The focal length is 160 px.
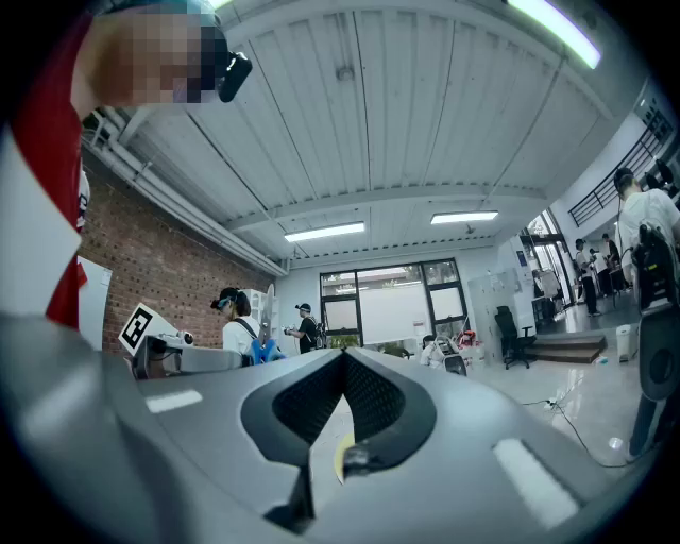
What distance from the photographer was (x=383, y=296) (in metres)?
3.735

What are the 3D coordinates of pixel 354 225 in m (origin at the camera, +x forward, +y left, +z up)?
(2.142, -0.189, 0.610)

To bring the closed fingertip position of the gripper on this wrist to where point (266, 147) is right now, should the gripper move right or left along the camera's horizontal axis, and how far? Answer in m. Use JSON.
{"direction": "left", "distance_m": 0.737}

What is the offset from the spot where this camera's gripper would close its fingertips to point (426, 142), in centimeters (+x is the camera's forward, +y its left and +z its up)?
(119.0, -90.8, 138.9)

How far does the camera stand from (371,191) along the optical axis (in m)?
1.977

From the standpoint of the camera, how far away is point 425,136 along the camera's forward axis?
48.40 inches

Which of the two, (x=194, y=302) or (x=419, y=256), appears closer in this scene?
(x=194, y=302)

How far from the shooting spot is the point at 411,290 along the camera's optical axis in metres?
3.676

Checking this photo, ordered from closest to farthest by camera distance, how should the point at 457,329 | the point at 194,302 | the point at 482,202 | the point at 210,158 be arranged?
the point at 210,158 → the point at 194,302 → the point at 482,202 → the point at 457,329

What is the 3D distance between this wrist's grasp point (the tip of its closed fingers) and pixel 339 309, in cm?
380.8

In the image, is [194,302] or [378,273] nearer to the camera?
[194,302]

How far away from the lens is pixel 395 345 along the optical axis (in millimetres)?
3393

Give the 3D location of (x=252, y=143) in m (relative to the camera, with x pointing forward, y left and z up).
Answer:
(1.220, 0.870, 1.248)

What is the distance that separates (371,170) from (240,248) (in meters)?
2.344

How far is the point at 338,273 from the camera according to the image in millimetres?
4048

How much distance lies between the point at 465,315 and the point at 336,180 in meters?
3.961

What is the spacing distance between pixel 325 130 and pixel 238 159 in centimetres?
98.0

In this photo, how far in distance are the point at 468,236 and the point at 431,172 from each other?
2551mm

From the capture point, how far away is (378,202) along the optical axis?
1.963 m

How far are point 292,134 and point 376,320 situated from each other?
366.0 centimetres

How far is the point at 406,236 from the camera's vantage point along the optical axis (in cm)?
323.9

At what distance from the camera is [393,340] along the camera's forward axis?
3430mm

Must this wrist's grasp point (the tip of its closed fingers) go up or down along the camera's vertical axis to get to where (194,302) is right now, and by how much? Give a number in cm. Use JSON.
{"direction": "down", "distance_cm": 39.7}

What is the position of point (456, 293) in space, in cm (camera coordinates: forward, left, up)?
(341.0, -283.7, -57.7)

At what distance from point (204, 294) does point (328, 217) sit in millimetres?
2271

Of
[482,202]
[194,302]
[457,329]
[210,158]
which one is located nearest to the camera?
[210,158]

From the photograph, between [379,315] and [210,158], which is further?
[379,315]
